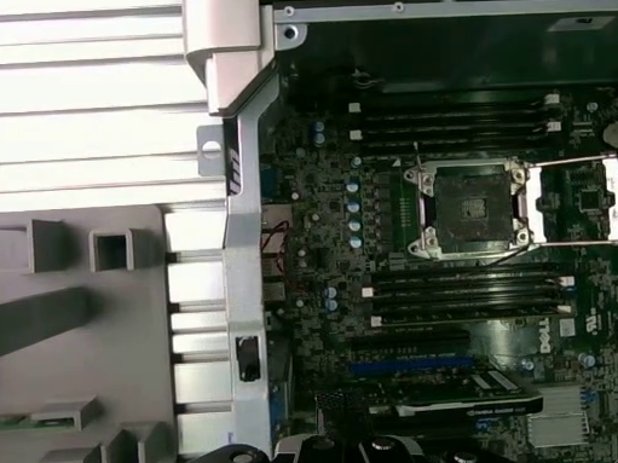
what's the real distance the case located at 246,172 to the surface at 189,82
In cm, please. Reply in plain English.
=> The estimated distance from the surface at 189,82 to the case located at 246,172 is 19.3 centimetres.
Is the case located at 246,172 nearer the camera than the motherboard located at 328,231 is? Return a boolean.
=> true
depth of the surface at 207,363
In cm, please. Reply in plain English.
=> The camera is separated from the surface at 207,363 by 38.0 centimetres.
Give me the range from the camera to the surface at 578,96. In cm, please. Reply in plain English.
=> Relative to the camera, the surface at 578,96 sits at a depth of 36.5 centimetres.
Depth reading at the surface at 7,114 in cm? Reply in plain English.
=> The camera's distance to the surface at 7,114 comes out to 38.2 centimetres.
